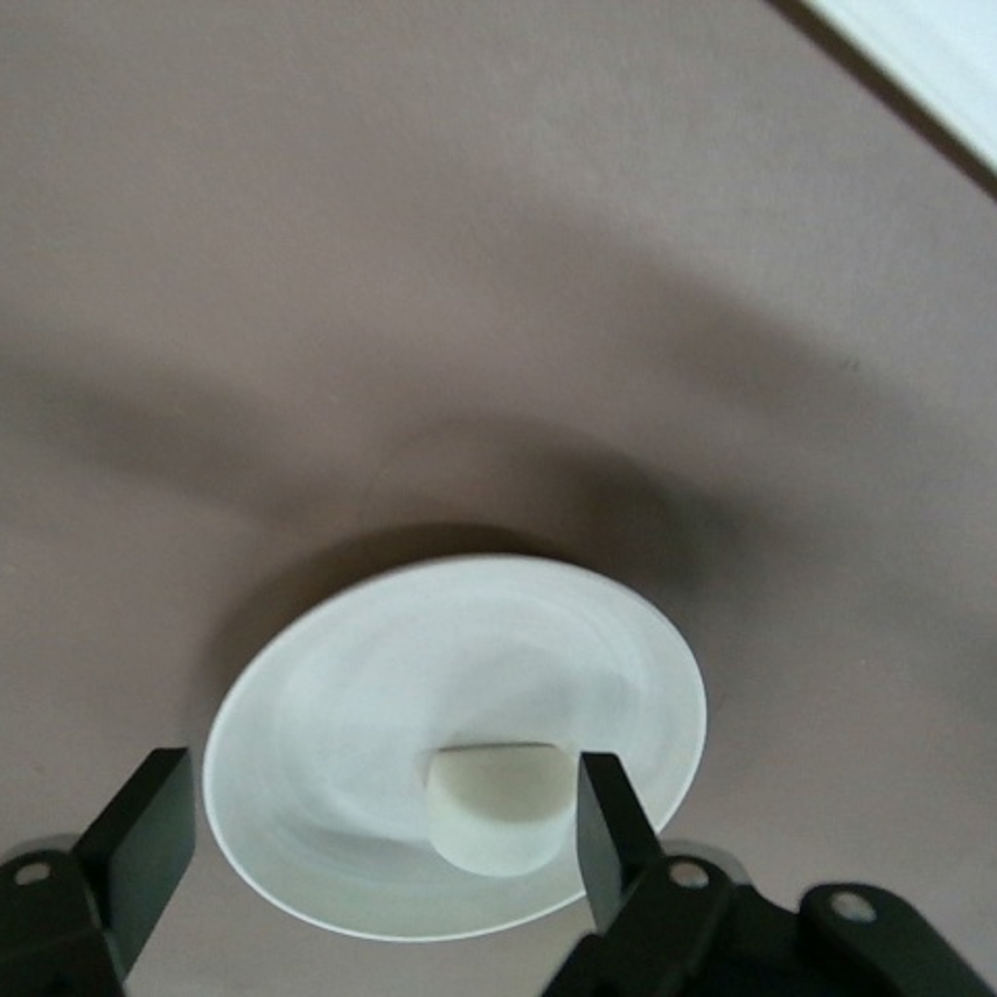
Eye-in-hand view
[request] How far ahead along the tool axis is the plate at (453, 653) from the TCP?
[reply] 15.1 centimeters
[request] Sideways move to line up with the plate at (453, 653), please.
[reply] right: 1.8 centimeters
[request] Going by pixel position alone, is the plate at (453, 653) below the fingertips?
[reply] no
